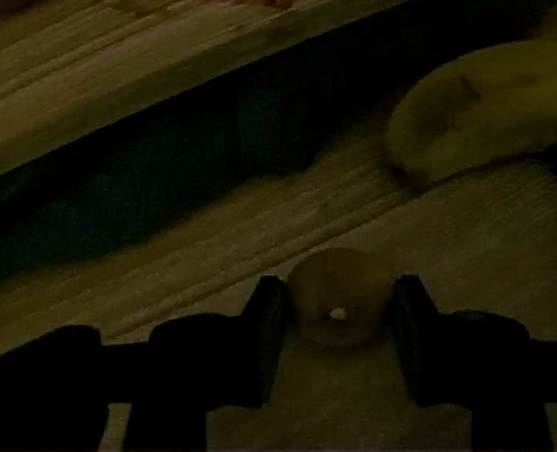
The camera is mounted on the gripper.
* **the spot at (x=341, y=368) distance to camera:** 17 cm
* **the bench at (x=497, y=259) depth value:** 18 cm
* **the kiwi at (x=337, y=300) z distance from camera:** 15 cm
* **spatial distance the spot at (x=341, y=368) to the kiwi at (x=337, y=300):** 3 cm
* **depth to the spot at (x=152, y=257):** 20 cm
